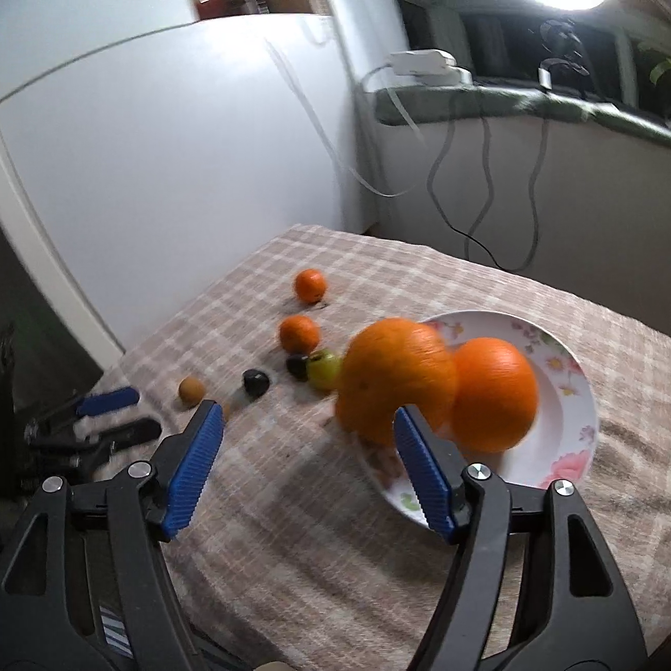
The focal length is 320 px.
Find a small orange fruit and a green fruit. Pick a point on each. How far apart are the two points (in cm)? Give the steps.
Small orange fruit: pixel (299, 334), depth ≈ 28.8 cm
Green fruit: pixel (322, 364), depth ≈ 25.7 cm
Difference across the image ≈ 3.1 cm
Depth difference = 28.8 − 25.7 = 3.1 cm
Distance = √(difference across the image² + depth difference²) = √(3.1² + 3.1²) = 4.4 cm
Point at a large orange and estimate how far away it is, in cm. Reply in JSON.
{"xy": [397, 364], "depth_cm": 15.1}
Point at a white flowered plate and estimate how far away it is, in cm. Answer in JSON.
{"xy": [557, 448], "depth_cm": 15.0}
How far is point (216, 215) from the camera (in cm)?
45.0
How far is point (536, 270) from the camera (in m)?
0.51
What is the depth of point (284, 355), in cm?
31.0
